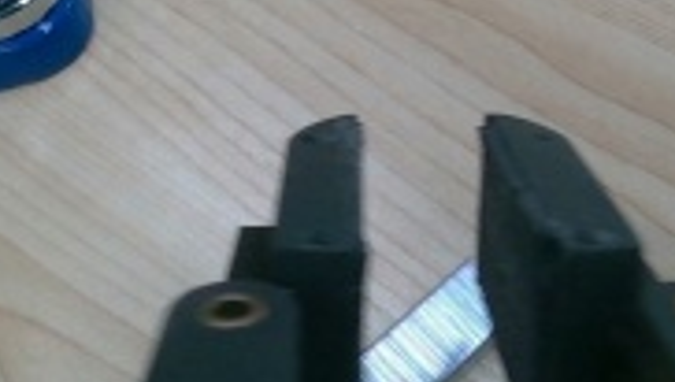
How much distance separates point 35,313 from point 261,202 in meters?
0.046

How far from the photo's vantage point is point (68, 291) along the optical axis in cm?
15.1

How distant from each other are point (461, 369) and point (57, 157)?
0.302 feet

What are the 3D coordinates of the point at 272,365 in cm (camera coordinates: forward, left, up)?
(6.5, 0.5, -1.4)

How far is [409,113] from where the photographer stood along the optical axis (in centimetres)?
16.5

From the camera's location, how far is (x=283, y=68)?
0.174m

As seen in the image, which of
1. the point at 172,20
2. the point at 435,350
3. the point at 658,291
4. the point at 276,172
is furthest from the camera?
the point at 172,20

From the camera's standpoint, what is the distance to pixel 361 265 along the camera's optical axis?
7.6 centimetres

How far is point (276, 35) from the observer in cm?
18.0

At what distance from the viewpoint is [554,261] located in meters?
0.073

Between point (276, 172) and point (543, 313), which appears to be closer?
point (543, 313)

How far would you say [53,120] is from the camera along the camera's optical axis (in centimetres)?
17.2

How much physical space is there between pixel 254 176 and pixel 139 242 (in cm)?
2.5

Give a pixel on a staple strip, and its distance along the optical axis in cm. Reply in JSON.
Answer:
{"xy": [420, 357], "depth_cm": 13.4}

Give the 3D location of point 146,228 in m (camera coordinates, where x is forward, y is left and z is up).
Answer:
(0.156, 0.037, -0.007)

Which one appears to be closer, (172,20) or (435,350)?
(435,350)

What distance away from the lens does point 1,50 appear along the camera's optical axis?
172mm

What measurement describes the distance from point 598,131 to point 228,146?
75 mm
